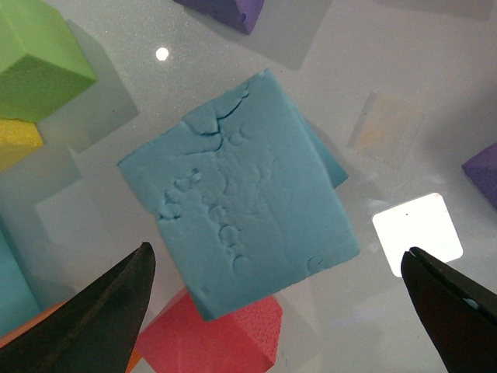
Query: Is the separation between the blue block at pixel <19, 307> and the tool tip below 10 cm?
Result: no
